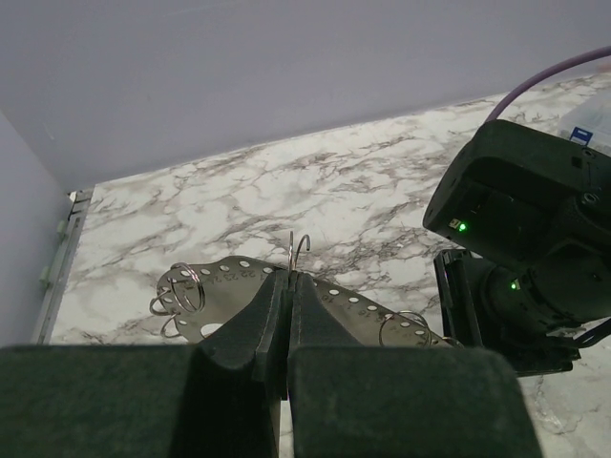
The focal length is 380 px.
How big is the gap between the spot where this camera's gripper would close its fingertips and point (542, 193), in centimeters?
13.1

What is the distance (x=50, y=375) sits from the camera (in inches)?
1.27

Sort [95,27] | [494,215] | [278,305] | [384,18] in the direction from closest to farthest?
[278,305] < [494,215] < [95,27] < [384,18]

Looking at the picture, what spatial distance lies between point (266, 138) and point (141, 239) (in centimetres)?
29.4

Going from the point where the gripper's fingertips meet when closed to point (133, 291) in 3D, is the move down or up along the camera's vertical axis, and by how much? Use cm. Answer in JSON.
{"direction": "down", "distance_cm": 5.8}

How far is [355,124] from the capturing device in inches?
28.22

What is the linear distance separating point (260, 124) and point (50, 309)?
0.441 metres

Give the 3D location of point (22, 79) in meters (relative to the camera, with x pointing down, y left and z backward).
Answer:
(-0.229, 0.425, -0.549)

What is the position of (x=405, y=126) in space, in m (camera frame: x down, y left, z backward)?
(-0.199, -0.179, -0.692)

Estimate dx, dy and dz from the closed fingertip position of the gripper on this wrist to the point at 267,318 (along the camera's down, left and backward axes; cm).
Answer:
(0.3, 0.4, 5.4)

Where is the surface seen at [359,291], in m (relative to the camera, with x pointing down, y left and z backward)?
(0.071, -0.062, -0.459)

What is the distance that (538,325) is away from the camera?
0.240m

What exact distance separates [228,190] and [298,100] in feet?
0.681

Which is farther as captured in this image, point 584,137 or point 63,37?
point 584,137

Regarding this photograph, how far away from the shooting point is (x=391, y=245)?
0.501 m

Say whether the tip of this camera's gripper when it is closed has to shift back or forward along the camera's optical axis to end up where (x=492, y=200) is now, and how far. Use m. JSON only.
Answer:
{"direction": "forward", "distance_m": 0.043}

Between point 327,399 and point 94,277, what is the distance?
58.0 centimetres

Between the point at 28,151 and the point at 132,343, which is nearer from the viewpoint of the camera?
the point at 132,343

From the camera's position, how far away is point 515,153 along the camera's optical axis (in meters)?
0.183

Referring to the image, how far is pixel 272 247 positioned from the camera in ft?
1.716

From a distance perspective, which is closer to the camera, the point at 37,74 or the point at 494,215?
the point at 494,215

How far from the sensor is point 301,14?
1.864 ft

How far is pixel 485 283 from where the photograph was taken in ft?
0.908

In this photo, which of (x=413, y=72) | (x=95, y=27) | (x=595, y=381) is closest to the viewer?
(x=595, y=381)

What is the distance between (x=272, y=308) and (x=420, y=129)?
65.2 cm

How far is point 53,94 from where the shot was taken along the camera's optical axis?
57.2cm

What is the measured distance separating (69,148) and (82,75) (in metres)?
0.137
